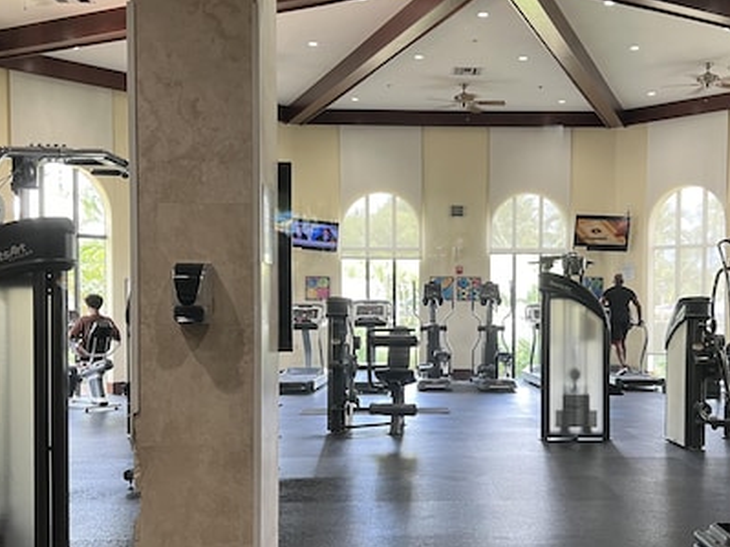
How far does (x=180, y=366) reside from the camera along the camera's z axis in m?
2.98

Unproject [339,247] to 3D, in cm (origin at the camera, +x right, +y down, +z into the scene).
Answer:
(-47, -48, 1560)

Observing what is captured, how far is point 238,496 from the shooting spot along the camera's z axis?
9.63 ft

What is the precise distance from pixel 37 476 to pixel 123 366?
36.4ft

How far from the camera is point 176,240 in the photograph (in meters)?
3.00

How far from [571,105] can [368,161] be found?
13.0 ft

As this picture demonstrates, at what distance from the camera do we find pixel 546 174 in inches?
609

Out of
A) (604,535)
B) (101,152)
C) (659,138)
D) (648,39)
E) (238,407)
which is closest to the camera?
(238,407)

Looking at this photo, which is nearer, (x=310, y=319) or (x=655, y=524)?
(x=655, y=524)

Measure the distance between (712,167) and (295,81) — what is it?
745 cm

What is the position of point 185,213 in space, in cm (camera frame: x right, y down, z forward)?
(-65, -21, 300)

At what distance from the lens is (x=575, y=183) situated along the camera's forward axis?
15.5 metres

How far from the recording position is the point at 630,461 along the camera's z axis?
6.56 meters

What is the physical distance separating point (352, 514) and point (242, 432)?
7.52ft

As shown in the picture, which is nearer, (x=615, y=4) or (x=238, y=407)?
(x=238, y=407)

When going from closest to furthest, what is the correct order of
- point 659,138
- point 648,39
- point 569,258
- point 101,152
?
1. point 101,152
2. point 569,258
3. point 648,39
4. point 659,138

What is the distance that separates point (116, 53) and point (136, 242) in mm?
10409

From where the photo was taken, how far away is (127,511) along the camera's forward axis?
5.23 m

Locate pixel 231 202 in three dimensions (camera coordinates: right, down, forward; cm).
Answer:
(-48, -25, 299)

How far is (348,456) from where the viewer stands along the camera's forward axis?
23.0 feet

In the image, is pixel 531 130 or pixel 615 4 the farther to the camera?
pixel 531 130

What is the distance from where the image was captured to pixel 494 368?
13007mm

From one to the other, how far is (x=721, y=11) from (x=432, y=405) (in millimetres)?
6065
